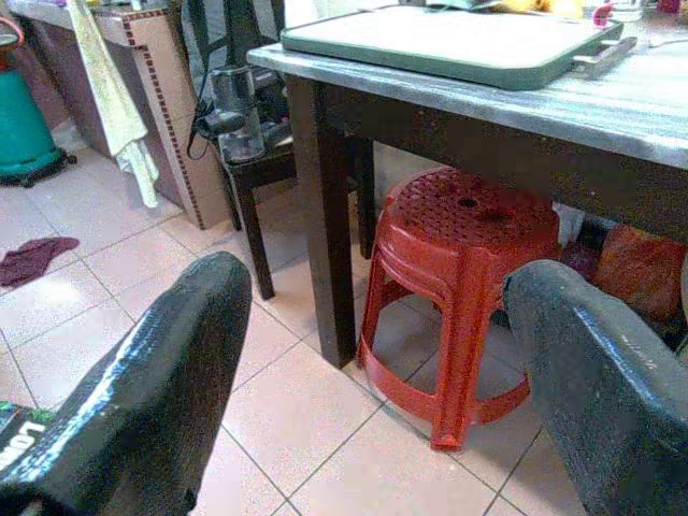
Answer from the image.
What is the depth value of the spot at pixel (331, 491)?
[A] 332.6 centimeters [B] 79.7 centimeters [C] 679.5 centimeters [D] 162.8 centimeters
[B] 79.7 centimeters
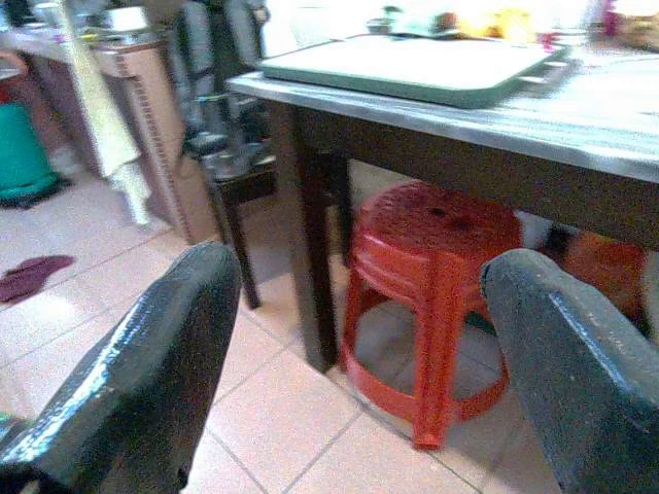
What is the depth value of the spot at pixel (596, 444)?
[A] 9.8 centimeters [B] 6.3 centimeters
[B] 6.3 centimeters
